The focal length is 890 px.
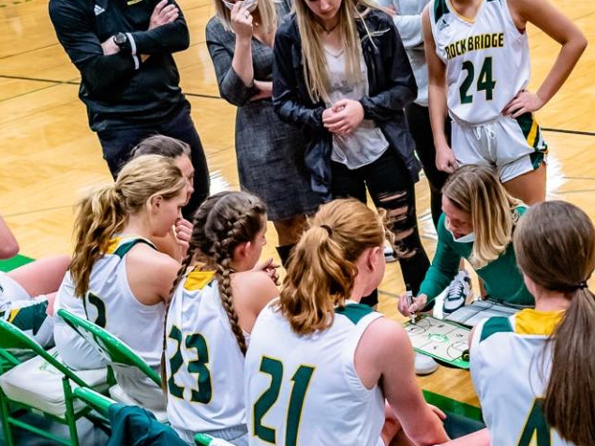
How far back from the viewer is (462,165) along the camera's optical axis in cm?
343

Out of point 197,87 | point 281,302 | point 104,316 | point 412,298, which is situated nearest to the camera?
point 281,302

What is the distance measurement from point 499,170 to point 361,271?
135cm

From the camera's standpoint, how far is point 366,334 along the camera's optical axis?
2127 millimetres

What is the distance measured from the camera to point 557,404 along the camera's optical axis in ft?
6.13

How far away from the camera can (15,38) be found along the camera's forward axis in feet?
43.7

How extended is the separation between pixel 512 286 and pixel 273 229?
2.48 meters

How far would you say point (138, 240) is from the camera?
2.95 meters

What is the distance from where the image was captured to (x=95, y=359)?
324 centimetres

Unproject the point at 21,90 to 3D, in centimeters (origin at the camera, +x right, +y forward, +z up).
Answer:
(-310, 1000, 149)

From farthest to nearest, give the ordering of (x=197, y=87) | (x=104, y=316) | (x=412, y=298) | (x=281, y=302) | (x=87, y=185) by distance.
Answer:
(x=197, y=87), (x=87, y=185), (x=412, y=298), (x=104, y=316), (x=281, y=302)

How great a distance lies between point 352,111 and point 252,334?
1.44 m

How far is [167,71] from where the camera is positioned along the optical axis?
415 cm

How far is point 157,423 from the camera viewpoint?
91.3 inches

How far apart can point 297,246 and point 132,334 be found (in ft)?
3.09

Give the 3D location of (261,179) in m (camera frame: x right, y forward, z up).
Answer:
(-0.16, 3.90, 0.19)

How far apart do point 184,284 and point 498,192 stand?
3.92ft

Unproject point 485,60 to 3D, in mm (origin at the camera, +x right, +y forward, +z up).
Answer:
(712, 3369, 615)

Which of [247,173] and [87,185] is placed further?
[87,185]

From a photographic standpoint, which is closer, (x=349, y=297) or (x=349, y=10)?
(x=349, y=297)

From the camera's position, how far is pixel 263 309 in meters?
2.28

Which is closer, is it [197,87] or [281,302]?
[281,302]

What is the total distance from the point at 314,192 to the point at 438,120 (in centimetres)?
61
